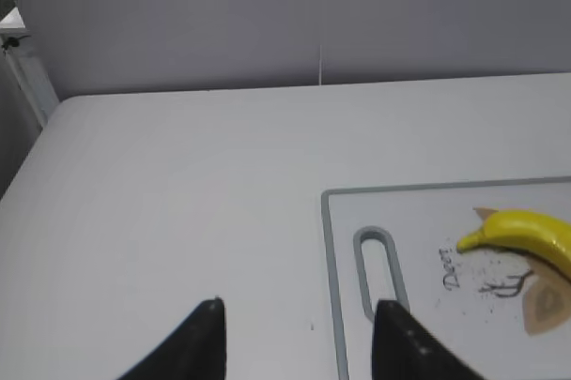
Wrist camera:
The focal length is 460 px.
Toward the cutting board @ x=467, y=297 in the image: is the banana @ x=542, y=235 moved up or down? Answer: down
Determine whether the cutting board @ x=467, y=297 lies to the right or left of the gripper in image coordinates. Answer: right
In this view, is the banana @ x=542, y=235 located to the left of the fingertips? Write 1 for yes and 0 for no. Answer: 0
